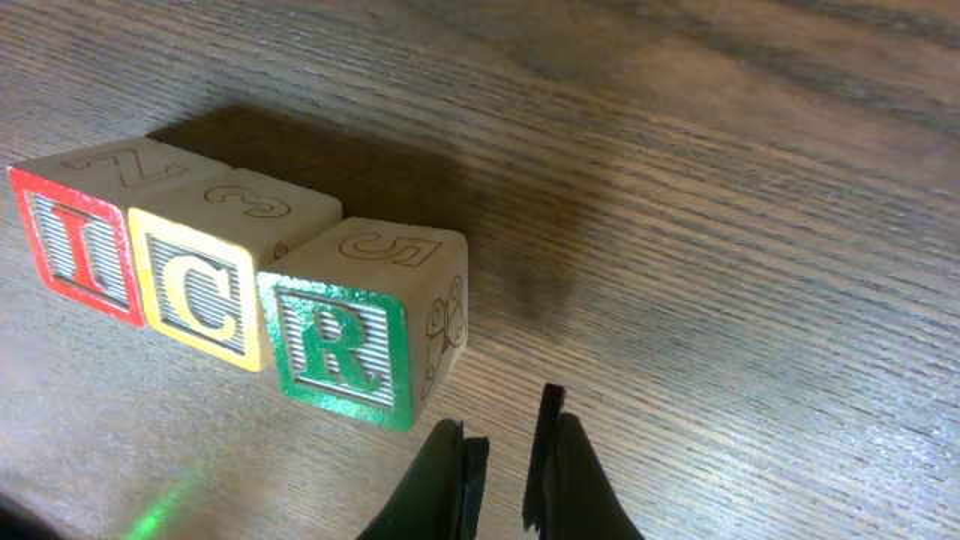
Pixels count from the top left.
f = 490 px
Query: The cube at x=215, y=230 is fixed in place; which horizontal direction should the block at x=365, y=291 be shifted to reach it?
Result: left
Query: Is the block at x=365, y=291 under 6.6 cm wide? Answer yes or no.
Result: yes
